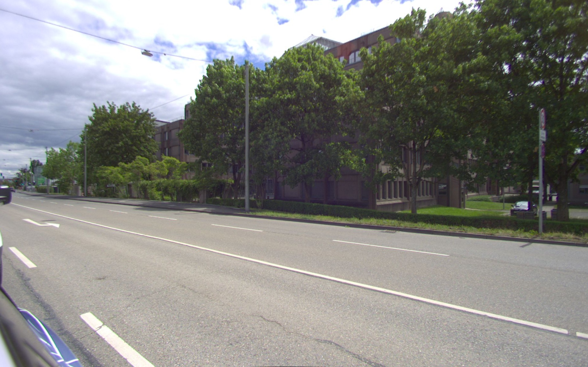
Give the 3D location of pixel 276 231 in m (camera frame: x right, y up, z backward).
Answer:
(-0.46, -1.69, -10.96)

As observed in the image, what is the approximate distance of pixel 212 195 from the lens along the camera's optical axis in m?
30.5

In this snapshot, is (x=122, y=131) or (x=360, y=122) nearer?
(x=360, y=122)

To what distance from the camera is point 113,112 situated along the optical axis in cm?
4630

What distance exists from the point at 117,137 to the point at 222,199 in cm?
2536

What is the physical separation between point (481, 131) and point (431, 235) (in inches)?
308

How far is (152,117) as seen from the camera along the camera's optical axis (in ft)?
165

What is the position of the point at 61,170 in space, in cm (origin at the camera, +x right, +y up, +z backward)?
(-4444, 229, -5966)

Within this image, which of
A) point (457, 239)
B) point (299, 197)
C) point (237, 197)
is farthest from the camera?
point (299, 197)

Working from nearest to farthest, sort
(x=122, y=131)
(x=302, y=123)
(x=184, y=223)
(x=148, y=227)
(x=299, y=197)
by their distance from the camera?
(x=148, y=227) → (x=184, y=223) → (x=302, y=123) → (x=299, y=197) → (x=122, y=131)

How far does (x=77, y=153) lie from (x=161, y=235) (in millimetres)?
53336

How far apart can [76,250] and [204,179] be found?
1963cm

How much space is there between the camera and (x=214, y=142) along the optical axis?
24418 millimetres

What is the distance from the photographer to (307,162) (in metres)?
21.5

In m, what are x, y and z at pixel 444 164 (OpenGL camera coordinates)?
(8.93, 1.00, -17.60)

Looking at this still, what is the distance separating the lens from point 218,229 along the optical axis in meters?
11.3

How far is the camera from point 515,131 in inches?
579

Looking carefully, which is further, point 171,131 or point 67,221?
point 171,131

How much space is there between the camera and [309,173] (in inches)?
758

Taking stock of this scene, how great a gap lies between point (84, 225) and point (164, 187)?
22.4 metres

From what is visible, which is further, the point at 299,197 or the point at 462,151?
the point at 299,197

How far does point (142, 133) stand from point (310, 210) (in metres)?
35.9

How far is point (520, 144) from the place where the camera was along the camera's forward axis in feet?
45.7
